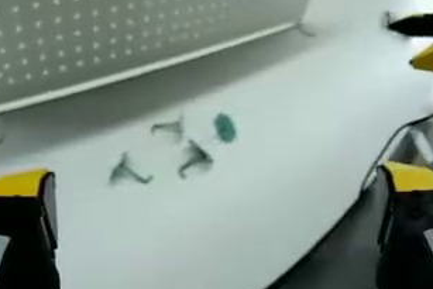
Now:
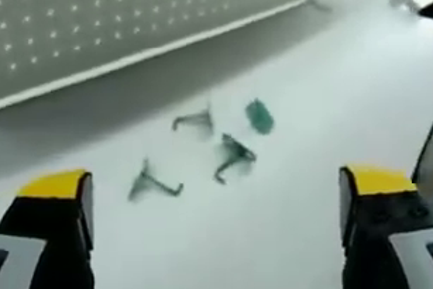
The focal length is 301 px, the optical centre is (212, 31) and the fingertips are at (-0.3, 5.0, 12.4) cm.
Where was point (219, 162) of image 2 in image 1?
[183, 162]
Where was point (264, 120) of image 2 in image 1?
[228, 130]
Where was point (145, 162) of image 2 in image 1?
[123, 156]
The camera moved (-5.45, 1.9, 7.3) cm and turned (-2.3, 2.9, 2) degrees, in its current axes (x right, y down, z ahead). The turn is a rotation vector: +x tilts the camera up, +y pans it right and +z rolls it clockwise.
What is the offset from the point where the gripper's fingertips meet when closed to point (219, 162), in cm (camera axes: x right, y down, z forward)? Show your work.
In image 1: (183, 162)
Lens distortion: noticeable, but triangulation still works here
Corrected for the turn = (183, 162) rotated by (2.3, -2.9, -2) degrees = (172, 150)
Parallax in x = 172 - 219 = -47 px
Pixels from centre = 172 - 212 = -40 px
Depth = (focal length × move right - pixels from centre × move ahead) / parallax = (301 × (-5.45) - (-40) × 7.3) / (-47) = (-1640.45 - (-292)) / (-47) = -1348.45 / (-47) = 28.7 cm
Right of the camera ≈ 0.7 cm
Down from the camera ≈ 13.4 cm
Offset = (right, down, depth) - fingertips = (0.7, 13.4, 28.7) - (-0.3, 5.0, 12.4) = (1.0, 8.4, 16.3) cm
If I closed now, would that point be between the fingertips? no
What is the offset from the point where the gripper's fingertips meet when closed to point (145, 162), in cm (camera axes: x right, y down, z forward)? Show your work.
In image 1: (123, 156)
Lens distortion: too large to triangulate
Depth ≈ 26.6 cm
Right of the camera ≈ -6.5 cm
Down from the camera ≈ 12.7 cm
Offset = (right, down, depth) - fingertips = (-6.5, 12.7, 26.6) - (-0.3, 5.0, 12.4) = (-6.2, 7.7, 14.2) cm
If I closed now, would that point be between the fingertips? no
